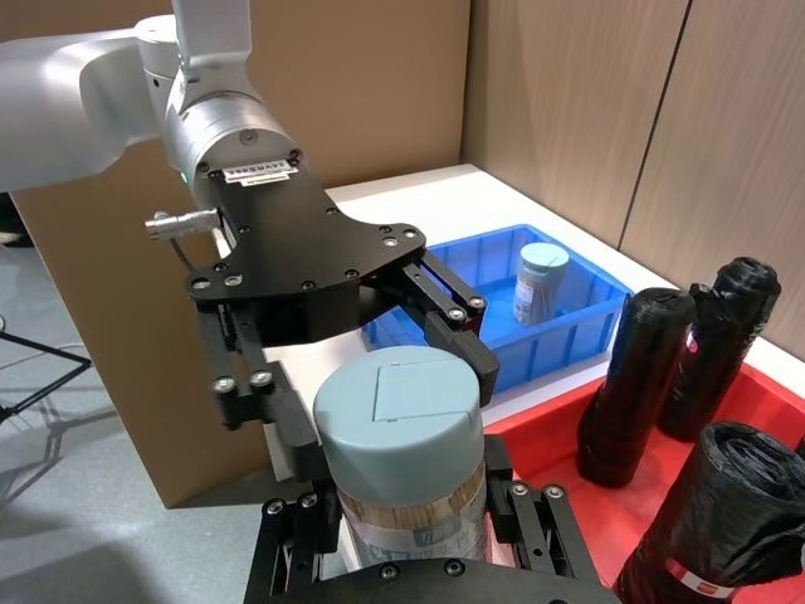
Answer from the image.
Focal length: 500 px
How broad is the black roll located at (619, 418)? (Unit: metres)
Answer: 0.038 metres
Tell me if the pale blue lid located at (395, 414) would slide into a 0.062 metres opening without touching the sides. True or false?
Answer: true
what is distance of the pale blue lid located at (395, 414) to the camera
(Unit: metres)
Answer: 0.119 metres
